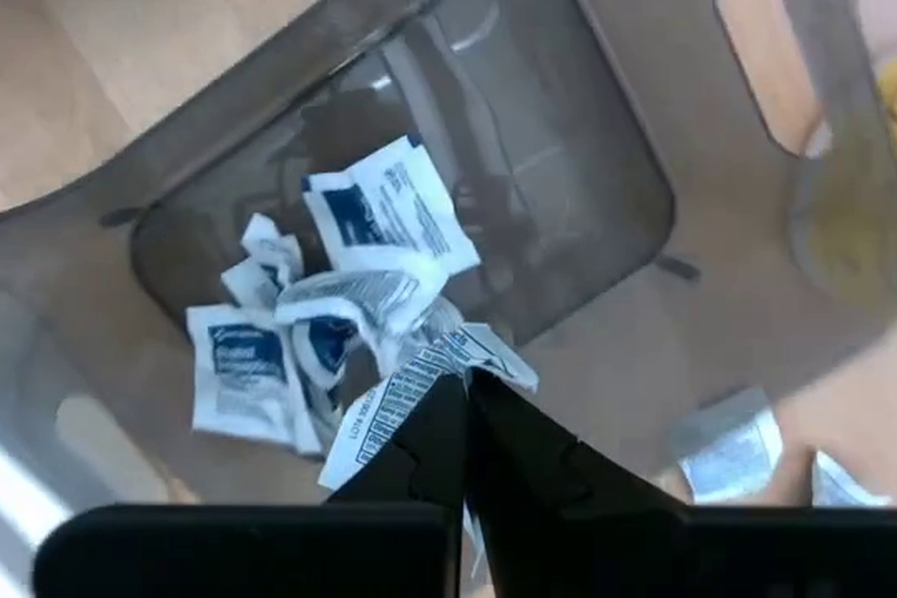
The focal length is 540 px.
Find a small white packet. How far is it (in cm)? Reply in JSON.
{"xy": [379, 205], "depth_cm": 17.8}
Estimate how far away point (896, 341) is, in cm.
22.4
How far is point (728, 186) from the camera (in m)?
0.194
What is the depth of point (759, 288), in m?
0.208
